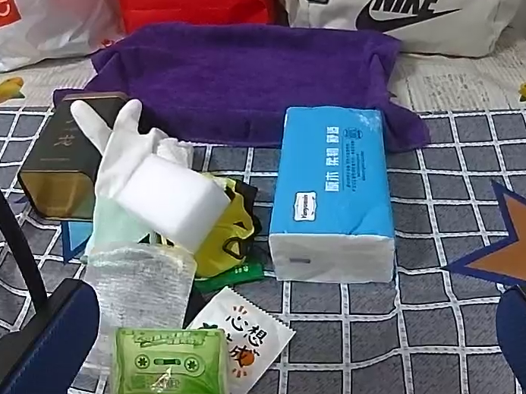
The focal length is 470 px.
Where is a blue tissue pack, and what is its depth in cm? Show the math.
Location: (335, 193)
Endpoints: (274, 193), (389, 195)
Size in pixels = sqrt((389 - 274)**2 + (195 - 193)**2) = 115 px
True size ~ 8.4 cm
Distance = focal length * true size / size in pixels = 470 * 8.4 / 115 = 34.3 cm
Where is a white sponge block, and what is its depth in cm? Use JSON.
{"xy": [172, 202], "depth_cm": 32.1}
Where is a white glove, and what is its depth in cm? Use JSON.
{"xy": [119, 143], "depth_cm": 38.6}
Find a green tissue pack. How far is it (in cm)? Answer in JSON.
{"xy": [170, 367], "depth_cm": 26.0}
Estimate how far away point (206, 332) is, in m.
0.28
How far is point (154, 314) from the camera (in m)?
0.30
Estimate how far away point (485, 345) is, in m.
0.29
